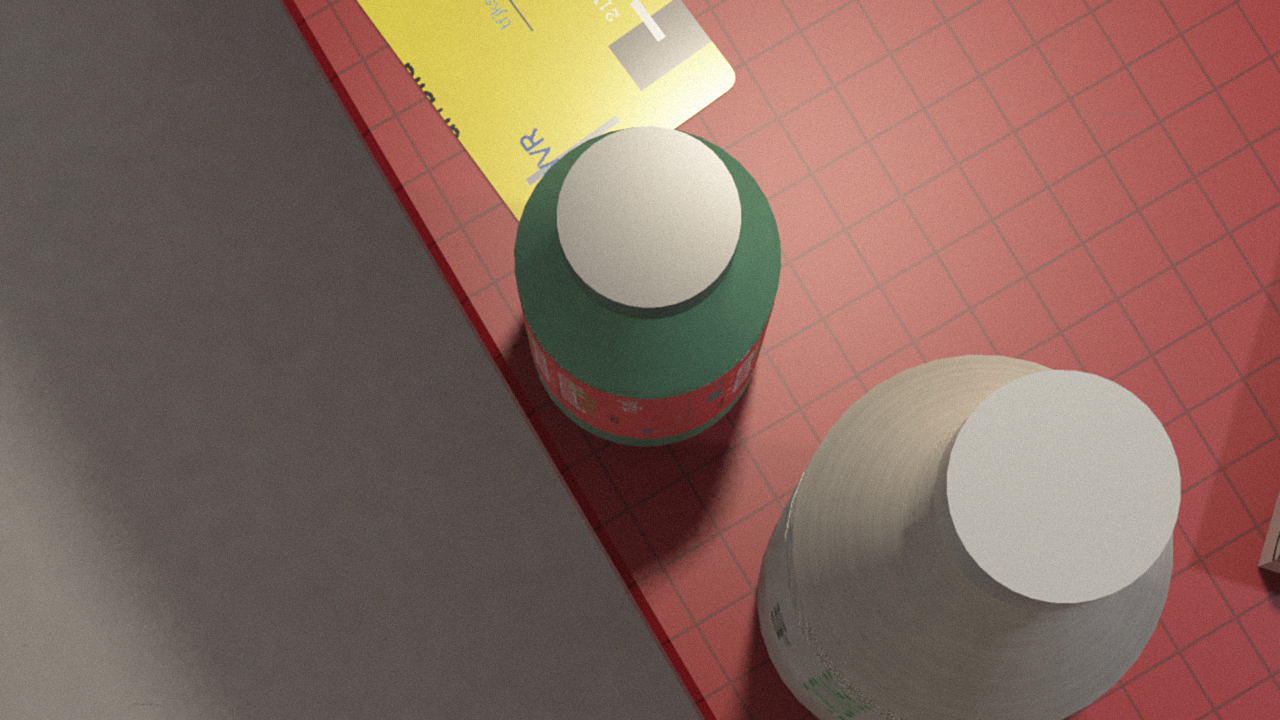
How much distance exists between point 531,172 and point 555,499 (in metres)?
0.632

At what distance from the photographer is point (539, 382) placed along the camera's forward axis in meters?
0.636

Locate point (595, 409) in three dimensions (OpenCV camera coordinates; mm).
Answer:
(-8, 9, 589)

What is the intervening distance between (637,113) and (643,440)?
0.227ft

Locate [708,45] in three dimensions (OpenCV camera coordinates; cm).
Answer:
(1.4, -6.5, 64.5)

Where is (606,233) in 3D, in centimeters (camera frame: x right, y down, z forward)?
(-0.5, -2.1, 50.9)

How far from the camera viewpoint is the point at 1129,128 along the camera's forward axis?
0.643 m

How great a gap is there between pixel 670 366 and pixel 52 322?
77.5 centimetres

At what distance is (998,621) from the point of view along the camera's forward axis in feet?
1.448

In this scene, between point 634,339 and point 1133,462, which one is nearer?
point 1133,462

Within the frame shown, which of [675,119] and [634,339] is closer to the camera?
[634,339]

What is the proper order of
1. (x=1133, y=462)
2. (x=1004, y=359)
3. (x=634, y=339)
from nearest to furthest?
(x=1133, y=462) → (x=1004, y=359) → (x=634, y=339)

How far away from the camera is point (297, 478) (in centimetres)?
126.6

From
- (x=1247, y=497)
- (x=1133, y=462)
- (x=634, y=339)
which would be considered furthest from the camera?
(x=1247, y=497)

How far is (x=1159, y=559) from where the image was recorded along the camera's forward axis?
0.482 meters

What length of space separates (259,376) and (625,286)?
0.779 metres

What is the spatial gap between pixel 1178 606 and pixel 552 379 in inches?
5.43

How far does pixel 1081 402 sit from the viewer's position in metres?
0.403

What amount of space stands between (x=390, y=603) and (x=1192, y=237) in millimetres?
666

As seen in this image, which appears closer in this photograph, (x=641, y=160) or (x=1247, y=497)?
(x=641, y=160)

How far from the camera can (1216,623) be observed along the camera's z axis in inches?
24.79

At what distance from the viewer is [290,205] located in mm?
1281

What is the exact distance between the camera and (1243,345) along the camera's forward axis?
2.091ft
